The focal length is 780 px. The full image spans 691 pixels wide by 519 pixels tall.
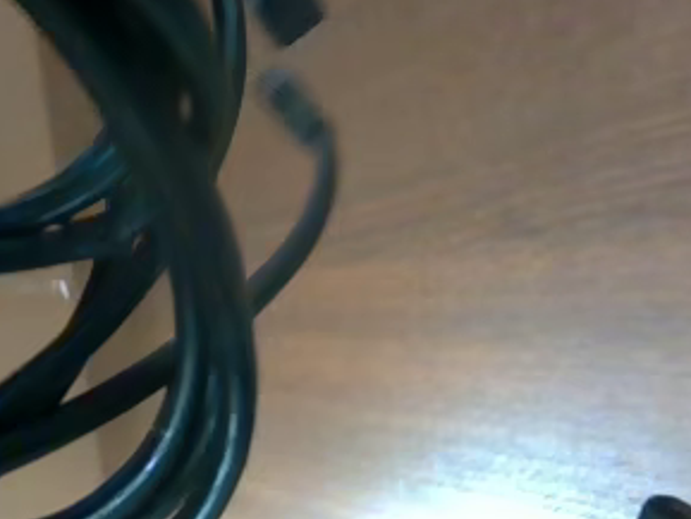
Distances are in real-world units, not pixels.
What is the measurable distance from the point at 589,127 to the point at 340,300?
201 mm

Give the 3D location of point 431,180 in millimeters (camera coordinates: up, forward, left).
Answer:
(42, 422, -44)

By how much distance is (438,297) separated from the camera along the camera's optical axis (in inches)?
16.89

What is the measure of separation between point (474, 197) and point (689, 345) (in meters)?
0.122

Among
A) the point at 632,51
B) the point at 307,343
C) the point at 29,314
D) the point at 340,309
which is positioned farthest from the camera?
the point at 29,314

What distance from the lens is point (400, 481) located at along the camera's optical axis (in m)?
0.475

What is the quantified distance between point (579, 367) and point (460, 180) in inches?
4.24

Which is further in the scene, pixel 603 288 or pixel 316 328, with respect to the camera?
pixel 316 328

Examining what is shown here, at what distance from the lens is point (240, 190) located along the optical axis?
1.876ft

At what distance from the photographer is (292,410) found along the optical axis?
21.98 inches

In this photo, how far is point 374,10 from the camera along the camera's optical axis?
1.434 feet

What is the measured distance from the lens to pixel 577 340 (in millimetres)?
366

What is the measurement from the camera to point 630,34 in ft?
1.071

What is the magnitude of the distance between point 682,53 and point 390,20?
0.164 meters

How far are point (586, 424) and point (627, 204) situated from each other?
102 mm

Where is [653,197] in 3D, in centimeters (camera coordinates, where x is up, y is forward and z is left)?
(2.5, 32.9, -12.1)

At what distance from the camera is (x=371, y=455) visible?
0.493 m

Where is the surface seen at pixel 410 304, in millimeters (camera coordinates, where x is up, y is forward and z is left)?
(-26, 446, -35)

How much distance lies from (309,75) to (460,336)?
19.1 centimetres

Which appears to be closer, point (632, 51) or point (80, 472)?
point (632, 51)

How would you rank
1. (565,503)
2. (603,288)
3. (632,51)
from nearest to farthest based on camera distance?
(632,51) < (603,288) < (565,503)

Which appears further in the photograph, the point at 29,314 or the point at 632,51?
the point at 29,314

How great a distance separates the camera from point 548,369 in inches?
14.94
